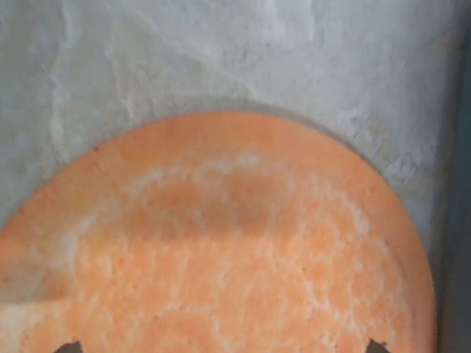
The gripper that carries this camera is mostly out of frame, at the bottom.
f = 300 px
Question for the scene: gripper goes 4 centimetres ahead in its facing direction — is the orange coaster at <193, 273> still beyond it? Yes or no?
No

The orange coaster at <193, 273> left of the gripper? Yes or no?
Yes

